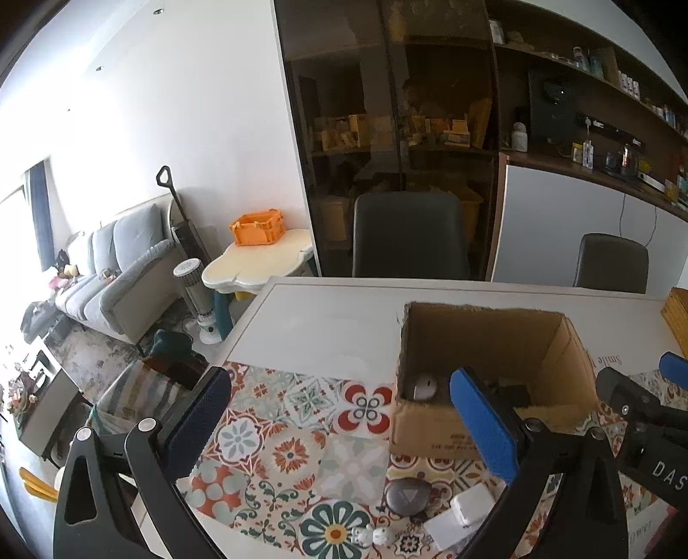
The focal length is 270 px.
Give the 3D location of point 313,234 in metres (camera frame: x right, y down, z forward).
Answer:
(-0.145, -0.220, 1.274)

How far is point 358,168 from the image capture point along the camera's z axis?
1094 millimetres

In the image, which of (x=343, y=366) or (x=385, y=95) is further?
(x=385, y=95)

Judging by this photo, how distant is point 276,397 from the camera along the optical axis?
1.320 ft

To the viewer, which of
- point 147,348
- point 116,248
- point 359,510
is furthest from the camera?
point 116,248

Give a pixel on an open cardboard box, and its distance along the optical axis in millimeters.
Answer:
[435, 438], 234 millimeters

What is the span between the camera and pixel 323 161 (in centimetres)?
110.6

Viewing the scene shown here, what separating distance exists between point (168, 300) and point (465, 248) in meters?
2.00

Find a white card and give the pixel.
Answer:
(471, 510)

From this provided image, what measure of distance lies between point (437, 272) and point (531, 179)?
54.0 cm

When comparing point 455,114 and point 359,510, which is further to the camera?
point 455,114

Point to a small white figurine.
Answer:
[365, 536]

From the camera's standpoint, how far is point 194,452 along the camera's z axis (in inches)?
2.57

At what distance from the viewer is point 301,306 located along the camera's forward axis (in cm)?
59.9

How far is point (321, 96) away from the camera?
0.93 metres

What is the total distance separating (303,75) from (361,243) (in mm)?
768

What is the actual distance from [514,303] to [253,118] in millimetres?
1590

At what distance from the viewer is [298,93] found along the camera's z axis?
3.001ft

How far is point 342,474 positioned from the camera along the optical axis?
28.5 cm

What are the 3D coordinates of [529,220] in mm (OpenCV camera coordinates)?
(738, -247, 852)

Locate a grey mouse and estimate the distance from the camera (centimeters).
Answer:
(425, 387), 34.6 centimeters
